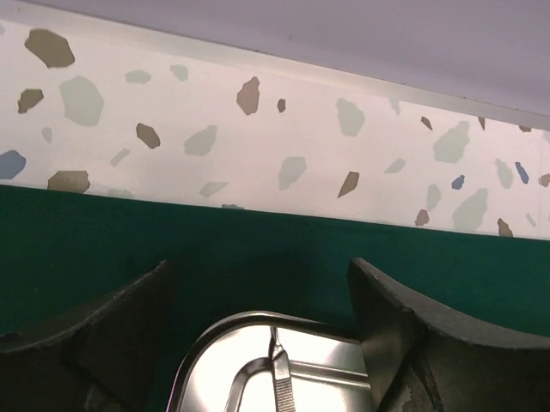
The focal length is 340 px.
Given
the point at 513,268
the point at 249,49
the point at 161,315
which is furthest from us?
the point at 513,268

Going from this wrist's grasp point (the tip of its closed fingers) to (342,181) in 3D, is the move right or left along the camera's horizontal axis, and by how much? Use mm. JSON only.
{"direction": "right", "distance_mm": 43}

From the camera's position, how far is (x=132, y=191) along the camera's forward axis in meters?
0.16

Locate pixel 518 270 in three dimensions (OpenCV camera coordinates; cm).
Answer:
(15.3, 4.0, 21.3)

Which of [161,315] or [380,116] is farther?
[380,116]

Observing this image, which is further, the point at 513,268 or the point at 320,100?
the point at 513,268

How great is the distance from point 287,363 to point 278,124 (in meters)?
0.12

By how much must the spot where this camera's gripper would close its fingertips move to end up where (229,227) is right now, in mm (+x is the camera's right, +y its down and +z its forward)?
(-17, -15, 21)

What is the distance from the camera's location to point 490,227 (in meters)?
0.21

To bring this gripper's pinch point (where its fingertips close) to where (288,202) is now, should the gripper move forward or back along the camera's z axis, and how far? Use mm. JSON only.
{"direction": "forward", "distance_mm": 30}

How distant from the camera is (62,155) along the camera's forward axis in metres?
0.15

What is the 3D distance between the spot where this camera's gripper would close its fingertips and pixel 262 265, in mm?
24

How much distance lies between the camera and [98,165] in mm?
156

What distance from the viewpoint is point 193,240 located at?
0.16 m

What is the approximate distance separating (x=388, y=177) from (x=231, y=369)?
5.28 inches

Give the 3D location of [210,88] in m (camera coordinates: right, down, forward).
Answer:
(-0.036, -0.062, 0.172)

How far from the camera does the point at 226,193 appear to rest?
171mm

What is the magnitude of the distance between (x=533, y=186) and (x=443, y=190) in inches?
2.88

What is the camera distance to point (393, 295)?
98 mm

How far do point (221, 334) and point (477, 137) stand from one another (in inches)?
7.71

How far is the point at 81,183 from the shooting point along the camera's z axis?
154 millimetres

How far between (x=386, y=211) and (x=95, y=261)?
0.15 m

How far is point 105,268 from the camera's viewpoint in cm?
15.3

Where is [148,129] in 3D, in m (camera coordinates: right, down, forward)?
(-0.065, -0.039, 0.163)

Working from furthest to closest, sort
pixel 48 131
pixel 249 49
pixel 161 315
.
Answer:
pixel 249 49, pixel 48 131, pixel 161 315

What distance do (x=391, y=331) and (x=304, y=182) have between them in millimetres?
102

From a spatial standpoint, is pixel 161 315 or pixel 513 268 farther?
pixel 513 268
